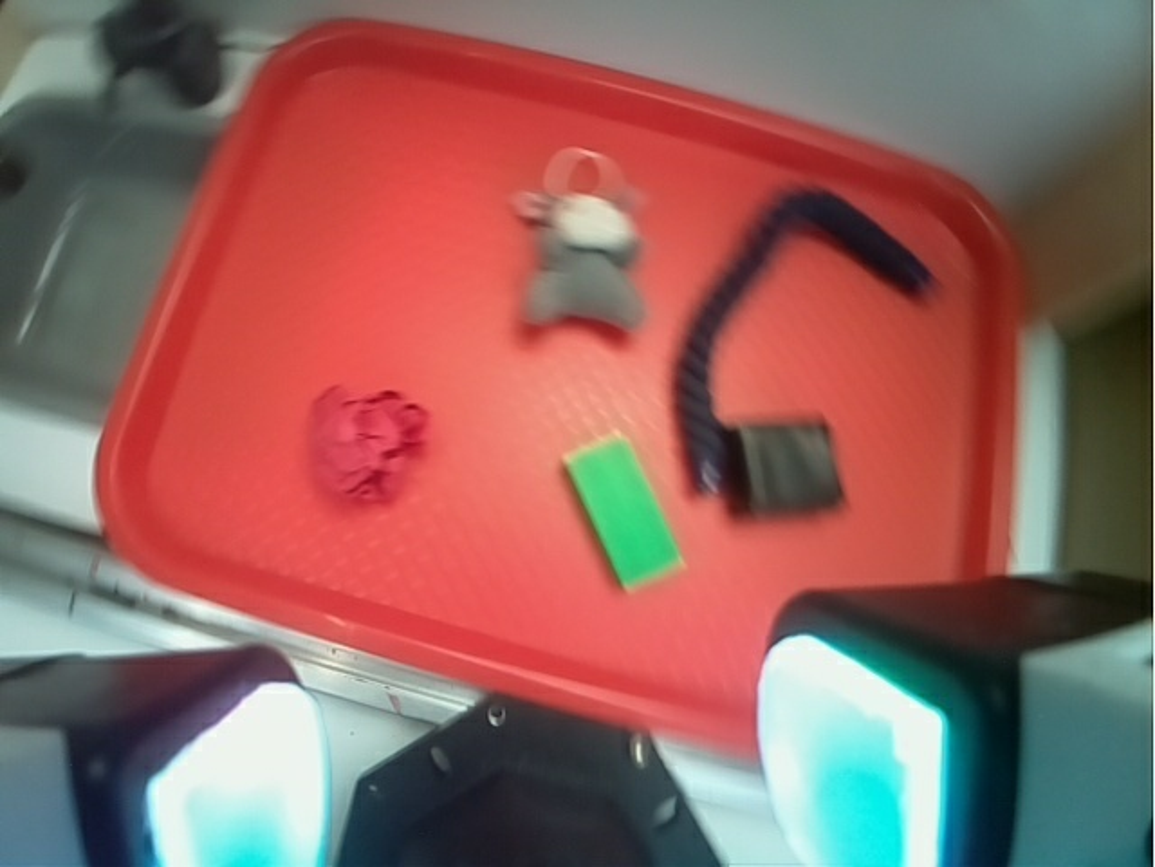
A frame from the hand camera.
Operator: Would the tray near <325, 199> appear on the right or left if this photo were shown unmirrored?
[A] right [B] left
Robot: B
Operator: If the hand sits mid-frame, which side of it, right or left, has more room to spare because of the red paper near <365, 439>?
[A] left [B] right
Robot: B
